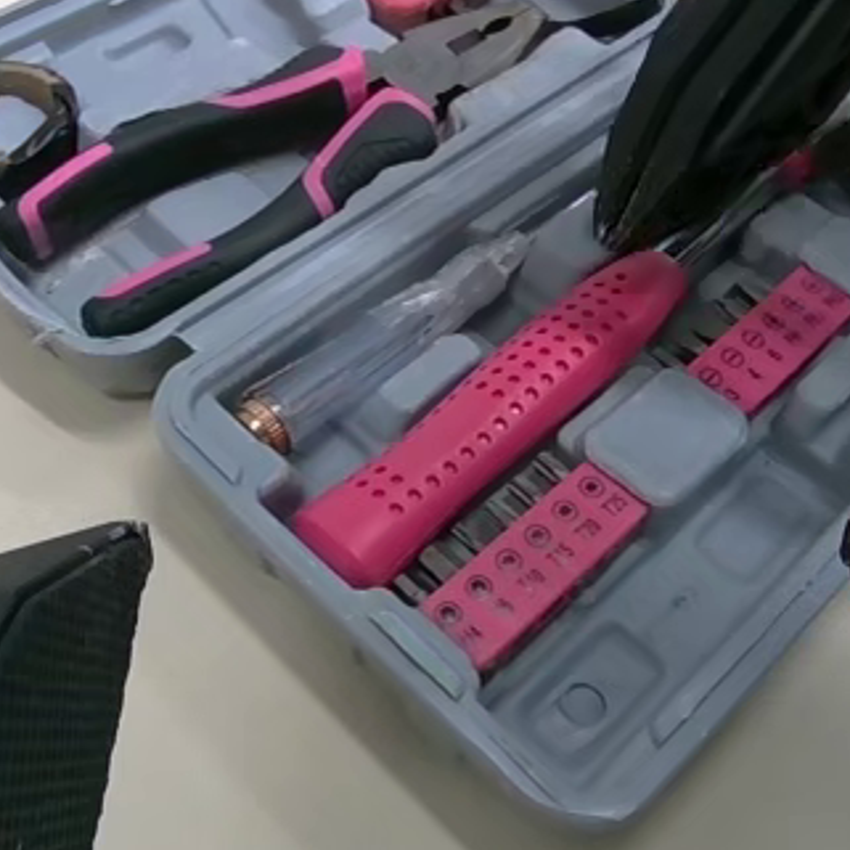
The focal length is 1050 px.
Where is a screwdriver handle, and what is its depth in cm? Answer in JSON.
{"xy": [374, 522], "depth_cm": 18.7}
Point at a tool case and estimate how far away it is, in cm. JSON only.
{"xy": [597, 713], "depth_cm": 18.1}
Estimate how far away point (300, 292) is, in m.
0.225
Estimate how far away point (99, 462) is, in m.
0.220
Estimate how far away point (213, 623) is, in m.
0.200
